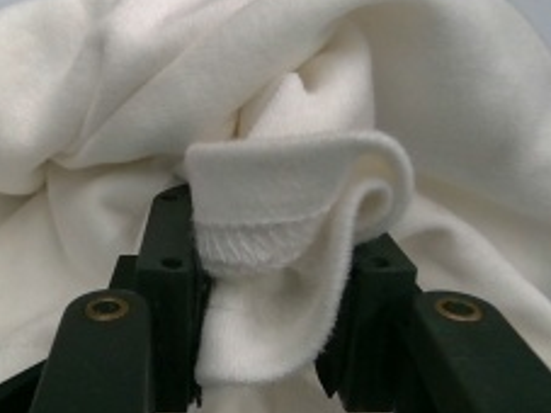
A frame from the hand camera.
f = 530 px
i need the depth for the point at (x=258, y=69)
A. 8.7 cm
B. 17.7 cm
A. 8.7 cm
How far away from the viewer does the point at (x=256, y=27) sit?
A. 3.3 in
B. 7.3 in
A. 3.3 in
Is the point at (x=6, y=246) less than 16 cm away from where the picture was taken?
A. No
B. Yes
B. Yes
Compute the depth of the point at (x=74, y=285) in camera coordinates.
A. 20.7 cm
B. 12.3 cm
B. 12.3 cm
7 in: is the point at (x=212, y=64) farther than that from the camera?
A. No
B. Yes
A. No
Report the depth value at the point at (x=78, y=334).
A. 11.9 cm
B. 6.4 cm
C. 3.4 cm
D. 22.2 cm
B. 6.4 cm
